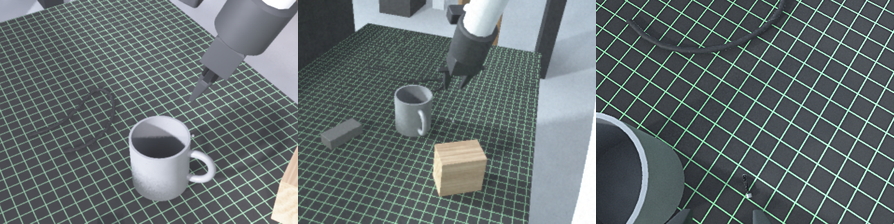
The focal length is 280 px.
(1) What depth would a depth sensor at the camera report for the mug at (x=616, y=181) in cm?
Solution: approximately 22.8 cm
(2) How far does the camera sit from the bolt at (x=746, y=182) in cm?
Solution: approximately 22.5 cm
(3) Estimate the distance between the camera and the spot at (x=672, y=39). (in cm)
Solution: approximately 26.3 cm
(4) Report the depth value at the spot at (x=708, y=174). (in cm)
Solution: approximately 23.1 cm
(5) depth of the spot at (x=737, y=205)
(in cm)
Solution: approximately 22.4 cm
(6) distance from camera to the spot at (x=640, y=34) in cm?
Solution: approximately 26.0 cm
